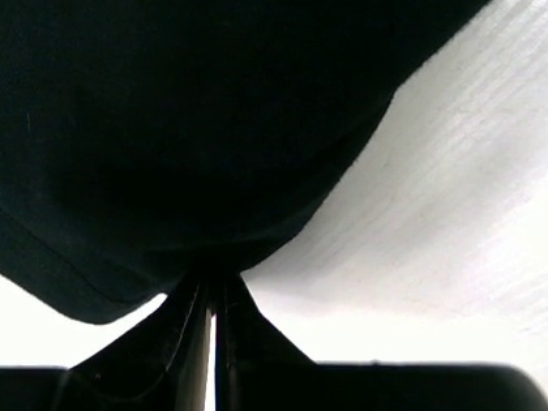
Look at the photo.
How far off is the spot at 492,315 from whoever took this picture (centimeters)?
~14.3 centimeters
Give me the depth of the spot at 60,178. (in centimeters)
~12.8 centimeters
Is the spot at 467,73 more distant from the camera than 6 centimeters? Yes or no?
yes
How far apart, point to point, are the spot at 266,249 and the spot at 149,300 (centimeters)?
~4.9 centimeters
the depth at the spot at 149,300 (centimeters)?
~16.3 centimeters
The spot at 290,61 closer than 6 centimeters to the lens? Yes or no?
no
